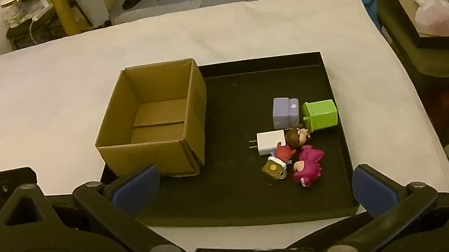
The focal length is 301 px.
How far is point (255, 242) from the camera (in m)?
0.38
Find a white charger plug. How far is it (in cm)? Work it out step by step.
Pixel: (271, 143)
Endpoints: (257, 145), (285, 141)
Size in the image = √((285 - 257)² + (145 - 141)²) = 28 px
Real size ≈ 4.6 cm
Distance from the camera = focal length × real size / size in the image = 301 × 4.6 / 28 = 49.4 cm
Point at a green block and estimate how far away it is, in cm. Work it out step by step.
Pixel: (321, 114)
Endpoints: (302, 117), (337, 113)
Size in the image = √((337 - 302)² + (117 - 113)²) = 35 px
Real size ≈ 5.8 cm
Distance from the camera = focal length × real size / size in the image = 301 × 5.8 / 35 = 49.9 cm
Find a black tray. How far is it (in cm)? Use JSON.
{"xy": [246, 203], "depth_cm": 42.7}
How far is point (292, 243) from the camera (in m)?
0.37
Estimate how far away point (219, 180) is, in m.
0.46
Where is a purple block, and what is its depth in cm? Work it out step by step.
Pixel: (286, 113)
Endpoints: (286, 97), (286, 128)
Size in the image = 128 - 97 = 31 px
Real size ≈ 5.3 cm
Distance from the camera = focal length × real size / size in the image = 301 × 5.3 / 31 = 51.5 cm
